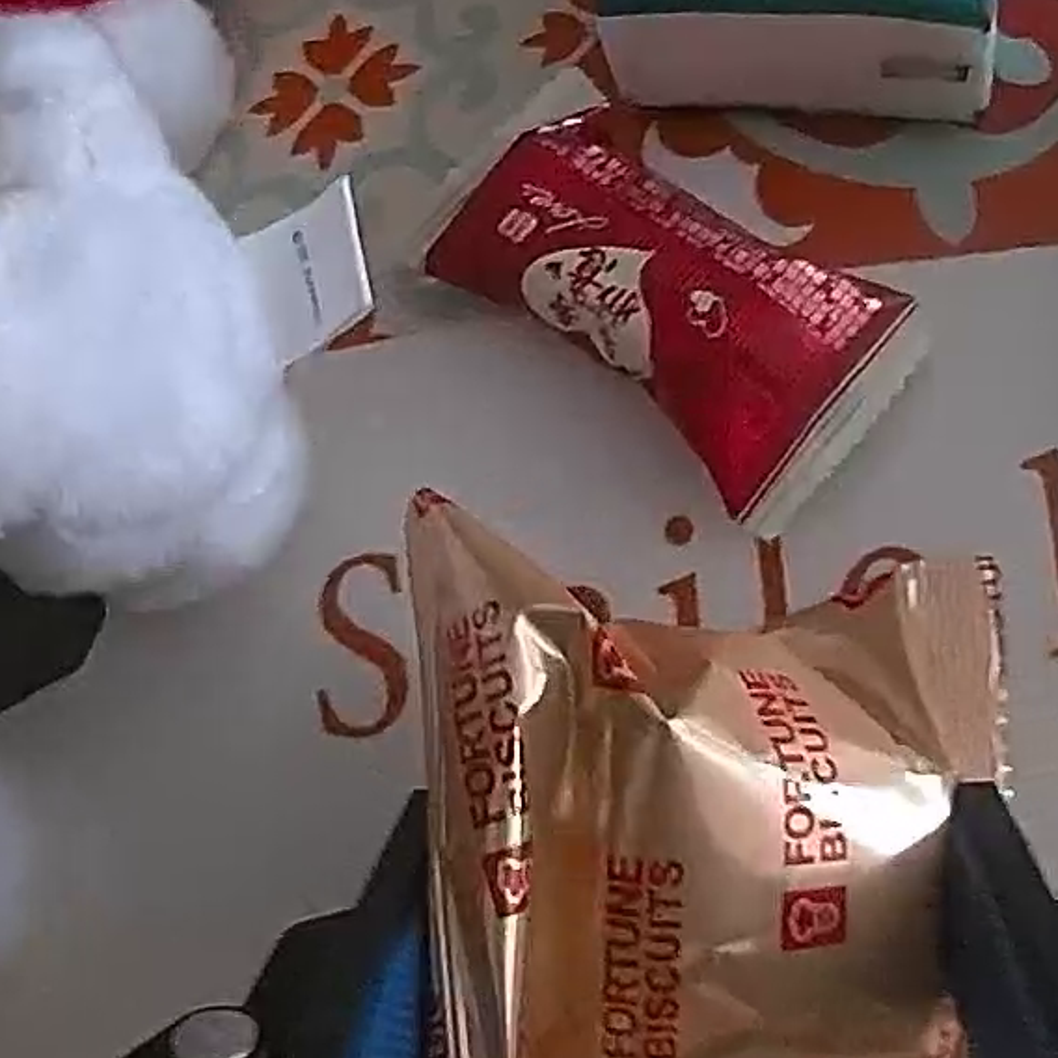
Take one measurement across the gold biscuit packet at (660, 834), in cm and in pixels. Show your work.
Actual size ≈ 4.8 cm
Edges: (432, 845), (946, 822)
Size in the image = √((946 - 432)² + (845 - 822)²) = 515 px
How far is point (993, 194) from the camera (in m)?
0.151
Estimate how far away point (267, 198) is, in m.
0.170
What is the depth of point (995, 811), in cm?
10.7
